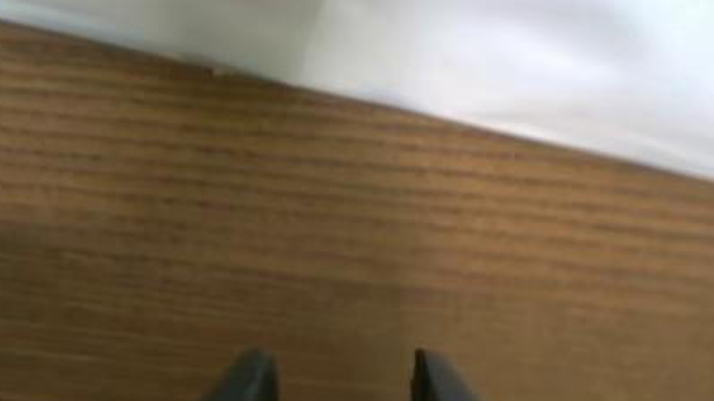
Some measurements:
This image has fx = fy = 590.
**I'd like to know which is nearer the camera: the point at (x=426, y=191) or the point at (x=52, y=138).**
Of the point at (x=426, y=191) and the point at (x=52, y=138), the shallower in depth is the point at (x=52, y=138).

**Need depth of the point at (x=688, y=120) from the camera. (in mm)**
Looking through the camera, the point at (x=688, y=120) is about 250 mm away.

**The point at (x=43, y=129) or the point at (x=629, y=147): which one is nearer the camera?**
Measured from the camera, the closer of the point at (x=43, y=129) and the point at (x=629, y=147) is the point at (x=43, y=129).

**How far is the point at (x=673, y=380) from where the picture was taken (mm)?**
The estimated depth of the point at (x=673, y=380) from the camera is 245 mm.

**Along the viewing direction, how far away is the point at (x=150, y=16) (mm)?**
From the viewpoint of this photo, the point at (x=150, y=16) is 219 mm away.

